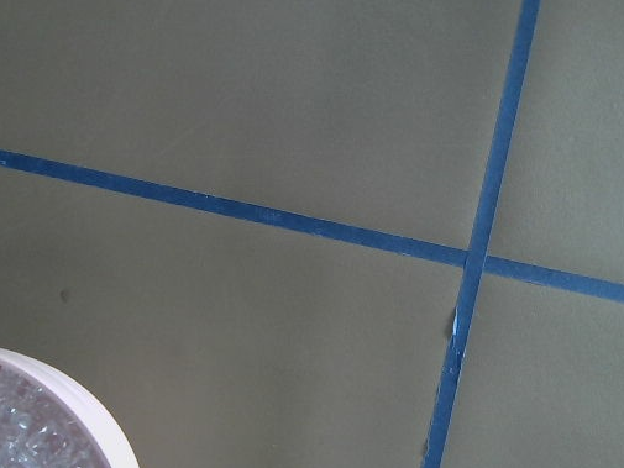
From the viewpoint of this photo, the spot at (615,119) is 34.0 centimetres away.
The photo places the spot at (129,296) at a depth of 33.9 centimetres.
The distance from the camera to the spot at (489,87) comes out to 34.3 centimetres.
In the real scene, the spot at (503,0) and the spot at (507,59) are separated by 3.6 centimetres, point to point.
As the crow flies, the spot at (489,87) to the spot at (80,38) is 25.0 centimetres.
